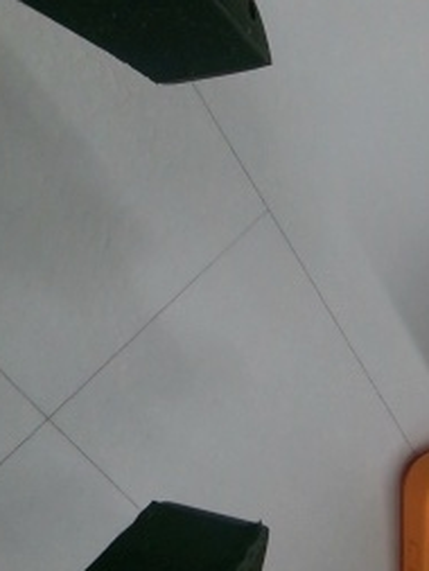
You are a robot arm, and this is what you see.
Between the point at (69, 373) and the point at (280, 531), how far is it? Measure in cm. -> approx. 10.2 centimetres
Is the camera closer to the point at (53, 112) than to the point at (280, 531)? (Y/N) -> Y
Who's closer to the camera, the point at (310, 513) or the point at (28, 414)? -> the point at (28, 414)
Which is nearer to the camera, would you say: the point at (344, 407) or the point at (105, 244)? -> the point at (105, 244)
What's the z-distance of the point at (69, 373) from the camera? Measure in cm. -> approx. 13.3 centimetres
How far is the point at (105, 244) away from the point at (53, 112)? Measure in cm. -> approx. 3.7 centimetres
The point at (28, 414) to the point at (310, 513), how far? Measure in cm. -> approx. 11.6 centimetres
